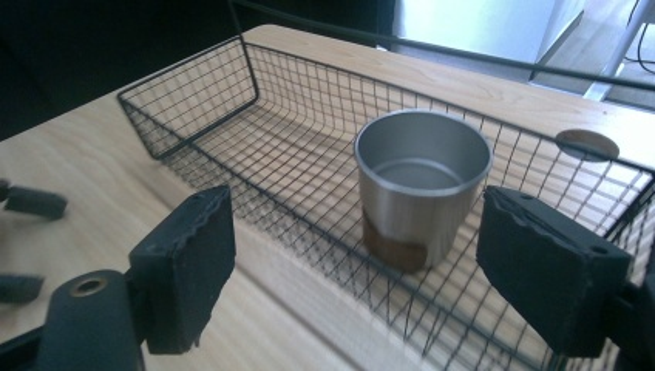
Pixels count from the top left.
Q1. What distance is the basket at [192, 93] from the camera at (cm)? Format: JSON
A1. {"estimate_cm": 45.7}

Q2. What distance is pixel [142, 163] from the camera at (cm)? Format: JSON
A2. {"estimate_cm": 35.6}

Q3. What distance is pixel [81, 175] from the camera at (cm)? Format: JSON
A3. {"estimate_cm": 35.4}

Q4. What distance is pixel [578, 42] from the camera at (cm)? Format: JSON
A4. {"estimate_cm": 175.5}

Q5. What distance is pixel [567, 214] from the camera at (cm)? Format: JSON
A5. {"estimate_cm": 25.8}

